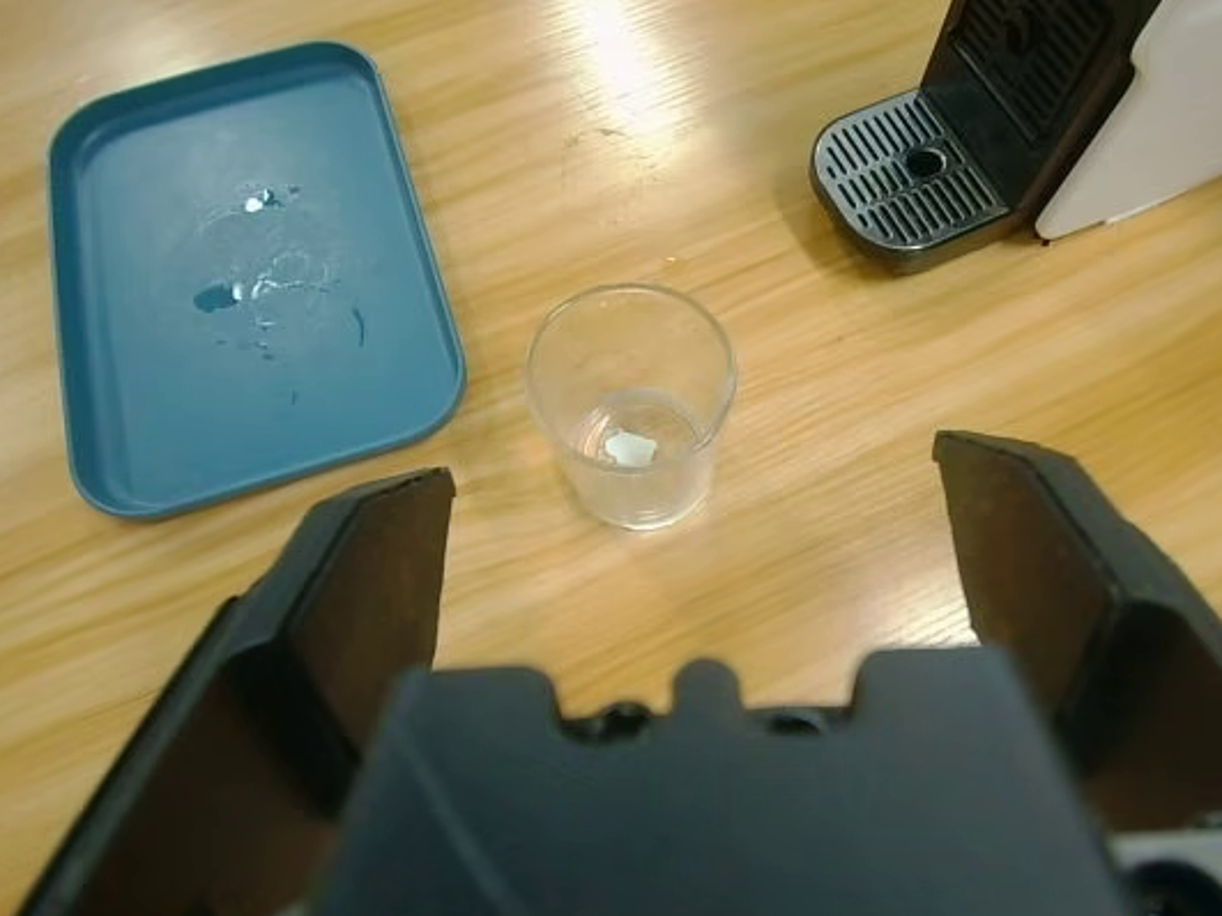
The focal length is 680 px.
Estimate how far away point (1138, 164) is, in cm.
31.0
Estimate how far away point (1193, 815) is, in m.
0.072
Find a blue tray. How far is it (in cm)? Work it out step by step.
Location: (224, 275)
Edges: (59, 330), (423, 220)
Apparent size = √((423 - 59)² + (330 - 220)²) = 380 px
Real size ≈ 17.2 cm
Distance from the camera = focal length × real size / apparent size = 680 × 17.2 / 380 = 30.8 cm
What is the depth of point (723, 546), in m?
0.300
